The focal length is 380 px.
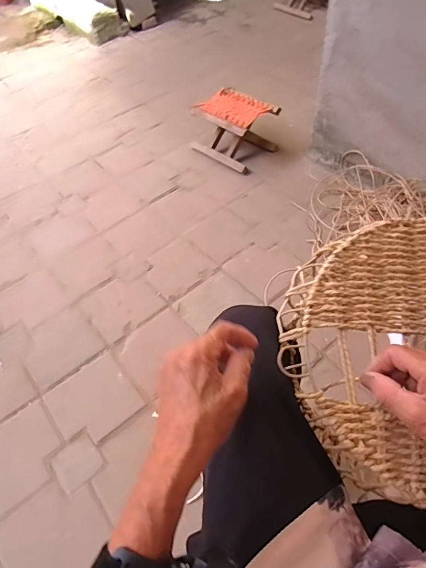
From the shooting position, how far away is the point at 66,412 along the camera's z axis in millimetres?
932

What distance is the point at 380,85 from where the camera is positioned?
3.839ft

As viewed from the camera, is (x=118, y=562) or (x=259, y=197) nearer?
(x=118, y=562)

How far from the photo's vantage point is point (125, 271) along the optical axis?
4.008 ft

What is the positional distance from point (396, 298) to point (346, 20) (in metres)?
1.085

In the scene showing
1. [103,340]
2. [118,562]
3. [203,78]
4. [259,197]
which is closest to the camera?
[118,562]

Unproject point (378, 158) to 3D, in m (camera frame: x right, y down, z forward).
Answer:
(0.579, -0.441, 1.323)

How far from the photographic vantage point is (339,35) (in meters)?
1.161

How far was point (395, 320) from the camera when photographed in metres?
0.395

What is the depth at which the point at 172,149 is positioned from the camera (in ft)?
5.280

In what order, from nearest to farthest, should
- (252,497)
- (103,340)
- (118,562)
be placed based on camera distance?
(118,562), (252,497), (103,340)

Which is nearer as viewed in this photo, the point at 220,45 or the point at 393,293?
the point at 393,293

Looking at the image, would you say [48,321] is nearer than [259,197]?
Yes

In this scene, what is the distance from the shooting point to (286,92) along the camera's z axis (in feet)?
6.391

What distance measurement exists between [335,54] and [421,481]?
4.175 ft

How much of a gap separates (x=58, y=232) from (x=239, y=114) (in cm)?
79.9

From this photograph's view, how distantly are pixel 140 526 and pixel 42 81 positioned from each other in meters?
2.475

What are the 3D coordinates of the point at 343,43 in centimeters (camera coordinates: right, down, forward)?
(40.4, -74.6, 116.9)

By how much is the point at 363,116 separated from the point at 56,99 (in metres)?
1.594

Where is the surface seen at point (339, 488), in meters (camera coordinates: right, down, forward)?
(0.127, 0.204, 0.380)

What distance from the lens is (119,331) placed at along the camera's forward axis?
1.074 metres

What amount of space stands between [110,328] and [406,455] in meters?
0.863

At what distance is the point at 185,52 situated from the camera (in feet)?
7.388
